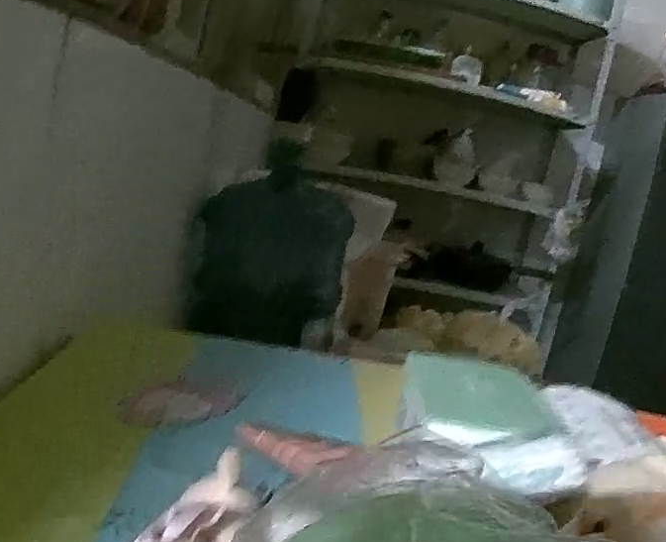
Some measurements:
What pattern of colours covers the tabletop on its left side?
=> It has broad bands of yellow and blue.
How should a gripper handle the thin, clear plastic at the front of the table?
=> Pinch gently and avoid snagging it.
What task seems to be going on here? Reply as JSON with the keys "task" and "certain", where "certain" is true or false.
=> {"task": "handling or sorting items on a cluttered table", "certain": false}
which one closer to camera, the green box @ x=481, y=393 or pixel x=207, y=435?
=> the green box @ x=481, y=393
